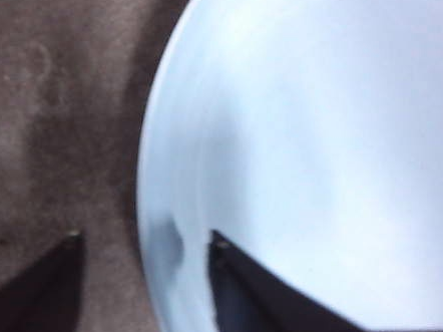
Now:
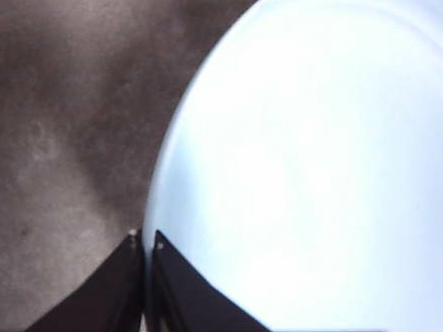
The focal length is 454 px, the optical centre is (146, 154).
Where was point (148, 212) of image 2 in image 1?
moved
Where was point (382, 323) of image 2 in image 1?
out of view
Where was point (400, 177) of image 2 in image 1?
out of view
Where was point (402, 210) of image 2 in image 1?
out of view
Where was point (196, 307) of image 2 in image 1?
on the gripper
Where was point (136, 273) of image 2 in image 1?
on the gripper
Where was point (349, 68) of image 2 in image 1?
out of view
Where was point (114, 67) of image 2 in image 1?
out of view
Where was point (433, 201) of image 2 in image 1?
out of view
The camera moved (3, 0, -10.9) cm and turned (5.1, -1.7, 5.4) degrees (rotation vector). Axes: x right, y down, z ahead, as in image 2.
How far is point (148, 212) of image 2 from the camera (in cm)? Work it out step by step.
Match in image 1: it moved, so can't triangulate
Estimated depth: about 12.7 cm
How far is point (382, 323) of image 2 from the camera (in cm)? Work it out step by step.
Match in image 1: out of view, so can't triangulate
Estimated depth: about 20.1 cm
